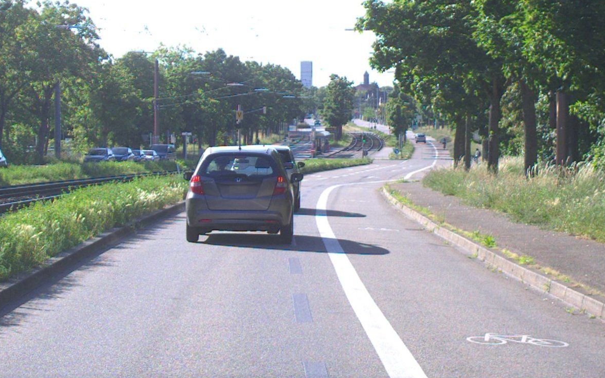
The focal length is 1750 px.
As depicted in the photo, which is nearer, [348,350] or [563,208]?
[348,350]

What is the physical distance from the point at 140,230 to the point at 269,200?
3332mm

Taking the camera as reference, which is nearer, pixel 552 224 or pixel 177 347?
pixel 177 347

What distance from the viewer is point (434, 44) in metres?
42.0

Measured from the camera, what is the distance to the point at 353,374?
11592 millimetres

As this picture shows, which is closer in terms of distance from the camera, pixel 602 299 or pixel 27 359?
pixel 27 359

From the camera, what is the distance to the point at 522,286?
20.1 meters

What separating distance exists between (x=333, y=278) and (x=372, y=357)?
775cm

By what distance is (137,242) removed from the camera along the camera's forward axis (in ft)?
87.0

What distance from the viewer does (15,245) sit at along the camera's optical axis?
17.8 metres

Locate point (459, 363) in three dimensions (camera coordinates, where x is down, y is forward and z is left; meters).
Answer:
(1.22, 12.35, -1.10)

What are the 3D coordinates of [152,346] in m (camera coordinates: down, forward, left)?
(1.16, 12.96, 1.11)

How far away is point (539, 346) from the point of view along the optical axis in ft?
45.1

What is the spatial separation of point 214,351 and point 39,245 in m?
6.98

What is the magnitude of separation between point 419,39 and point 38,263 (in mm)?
24501

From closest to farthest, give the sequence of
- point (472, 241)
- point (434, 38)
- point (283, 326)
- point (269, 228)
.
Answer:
point (283, 326), point (269, 228), point (472, 241), point (434, 38)

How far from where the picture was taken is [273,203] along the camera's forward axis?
2644 cm

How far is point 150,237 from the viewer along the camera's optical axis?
92.3ft

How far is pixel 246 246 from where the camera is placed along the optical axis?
25.9 meters

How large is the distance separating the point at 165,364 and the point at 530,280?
33.1ft

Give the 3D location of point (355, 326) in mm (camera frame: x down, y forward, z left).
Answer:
(1146, 14727, -443)

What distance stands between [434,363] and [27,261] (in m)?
6.62

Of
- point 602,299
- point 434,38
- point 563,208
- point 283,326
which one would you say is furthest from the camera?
point 434,38
